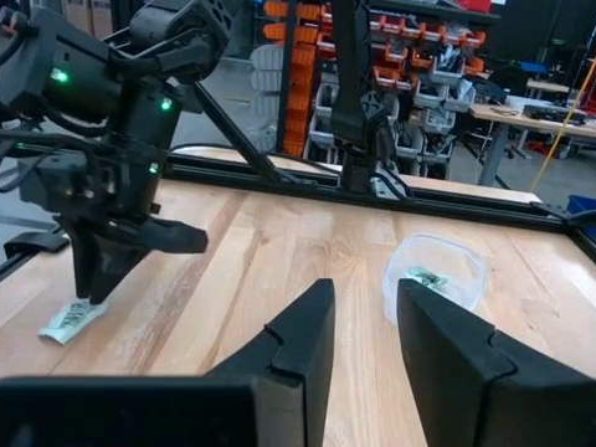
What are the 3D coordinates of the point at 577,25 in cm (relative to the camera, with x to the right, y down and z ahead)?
(266.7, -188.9, 362.1)

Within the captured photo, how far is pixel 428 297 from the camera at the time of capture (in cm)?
8.9

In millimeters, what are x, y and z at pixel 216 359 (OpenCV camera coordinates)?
(-69, 116, 347)

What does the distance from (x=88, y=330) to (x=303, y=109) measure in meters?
2.30

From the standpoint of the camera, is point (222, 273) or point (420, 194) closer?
point (222, 273)

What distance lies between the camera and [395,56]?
2015mm

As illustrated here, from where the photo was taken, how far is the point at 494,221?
0.64 metres

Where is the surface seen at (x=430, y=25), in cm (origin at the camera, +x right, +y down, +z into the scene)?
(65.8, -98.4, 194.6)

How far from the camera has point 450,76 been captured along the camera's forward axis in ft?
6.38

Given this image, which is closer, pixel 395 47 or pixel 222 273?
pixel 222 273

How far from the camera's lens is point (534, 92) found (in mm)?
3203

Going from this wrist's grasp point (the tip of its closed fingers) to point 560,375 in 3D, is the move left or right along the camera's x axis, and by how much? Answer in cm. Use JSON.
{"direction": "right", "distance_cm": 2.1}

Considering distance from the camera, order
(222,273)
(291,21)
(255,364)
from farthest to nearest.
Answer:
(291,21) > (222,273) > (255,364)

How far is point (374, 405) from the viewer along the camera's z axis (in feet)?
1.04

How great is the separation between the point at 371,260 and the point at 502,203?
32.8 cm

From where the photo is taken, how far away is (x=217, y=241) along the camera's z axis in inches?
20.35

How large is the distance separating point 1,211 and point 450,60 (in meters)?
2.43

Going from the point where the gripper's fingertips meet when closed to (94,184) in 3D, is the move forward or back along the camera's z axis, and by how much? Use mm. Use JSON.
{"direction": "forward", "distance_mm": 204}

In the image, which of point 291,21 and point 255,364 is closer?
point 255,364

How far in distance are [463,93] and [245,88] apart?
2.84 metres

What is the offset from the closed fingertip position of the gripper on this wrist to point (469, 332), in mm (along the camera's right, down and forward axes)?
(13, 1, -37)

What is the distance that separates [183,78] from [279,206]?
0.947 feet

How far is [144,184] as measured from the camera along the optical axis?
33.2 centimetres

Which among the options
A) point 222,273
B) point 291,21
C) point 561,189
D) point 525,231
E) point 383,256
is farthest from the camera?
point 561,189

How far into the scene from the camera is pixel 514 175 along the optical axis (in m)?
3.22

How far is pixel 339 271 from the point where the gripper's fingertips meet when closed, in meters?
0.38

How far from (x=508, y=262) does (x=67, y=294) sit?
1.755 feet
